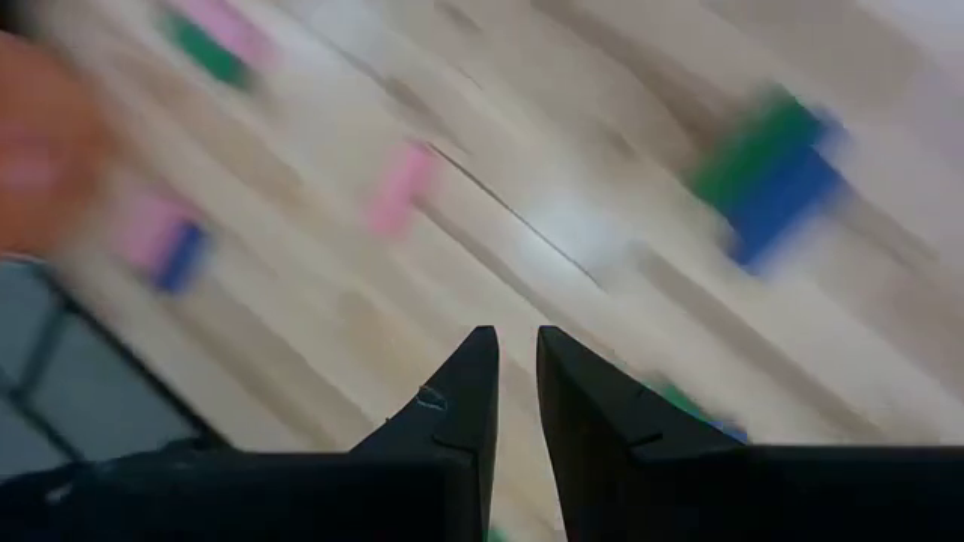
I'm curious how wide the blue block at x=805, y=181 is.
=> 3 cm
